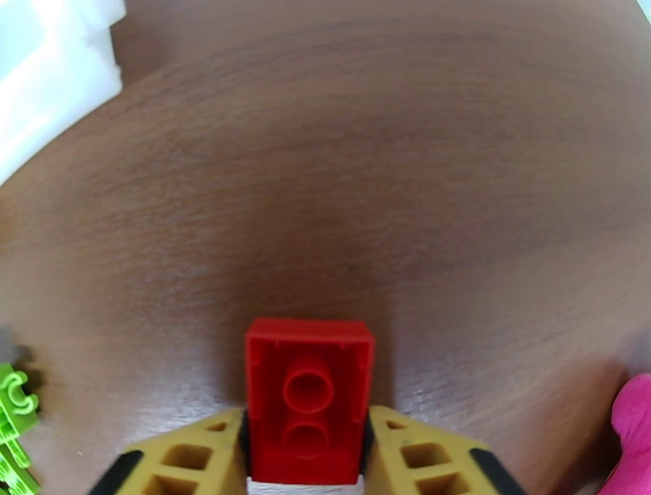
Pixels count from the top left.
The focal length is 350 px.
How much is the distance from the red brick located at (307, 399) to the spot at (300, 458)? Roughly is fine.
The vector from the red brick located at (307, 399) to the spot at (300, 458) has a length of 2 centimetres.

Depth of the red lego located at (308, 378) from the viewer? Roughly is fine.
From the viewpoint of this photo, the red lego located at (308, 378) is 8 centimetres away.

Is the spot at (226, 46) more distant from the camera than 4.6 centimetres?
Yes

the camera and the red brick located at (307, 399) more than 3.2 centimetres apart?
Yes

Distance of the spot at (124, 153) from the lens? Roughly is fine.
The spot at (124, 153) lies at roughly 10 centimetres from the camera.

